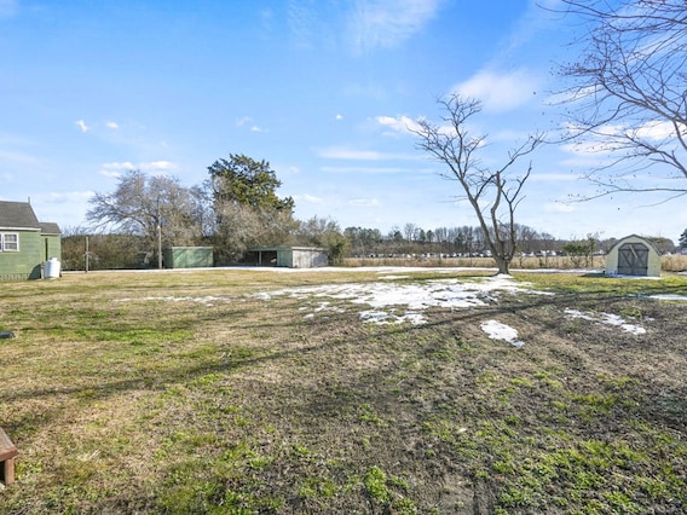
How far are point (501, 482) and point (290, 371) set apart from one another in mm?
2278

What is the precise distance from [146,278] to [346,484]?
16703 mm

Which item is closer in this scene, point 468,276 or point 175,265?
point 468,276

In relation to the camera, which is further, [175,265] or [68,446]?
[175,265]

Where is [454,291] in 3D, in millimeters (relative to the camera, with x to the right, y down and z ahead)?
(2771, 864, 8585)

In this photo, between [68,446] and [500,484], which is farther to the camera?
[68,446]

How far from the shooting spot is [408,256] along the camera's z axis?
36043 mm

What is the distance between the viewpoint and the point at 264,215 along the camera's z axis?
32153mm

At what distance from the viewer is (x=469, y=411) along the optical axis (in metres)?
2.72

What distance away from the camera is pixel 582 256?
23.9 m

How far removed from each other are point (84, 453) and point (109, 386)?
1226mm

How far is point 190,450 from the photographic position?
226 centimetres

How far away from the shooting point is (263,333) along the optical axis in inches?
207

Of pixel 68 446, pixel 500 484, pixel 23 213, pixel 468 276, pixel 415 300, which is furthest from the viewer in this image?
pixel 23 213

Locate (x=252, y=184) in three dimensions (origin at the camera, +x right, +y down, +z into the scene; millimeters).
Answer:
(-9239, -7427, 35768)

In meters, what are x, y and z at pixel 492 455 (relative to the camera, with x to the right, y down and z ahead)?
(0.93, 1.24, 2.14)

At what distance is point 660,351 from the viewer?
406 cm

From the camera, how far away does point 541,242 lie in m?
47.4

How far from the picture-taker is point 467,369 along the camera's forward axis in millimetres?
3640

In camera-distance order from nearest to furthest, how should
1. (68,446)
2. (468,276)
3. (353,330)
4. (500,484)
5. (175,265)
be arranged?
(500,484) → (68,446) → (353,330) → (468,276) → (175,265)

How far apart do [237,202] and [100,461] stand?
3237cm

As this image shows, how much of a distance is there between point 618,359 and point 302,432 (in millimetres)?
3707

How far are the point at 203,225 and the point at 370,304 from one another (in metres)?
27.5
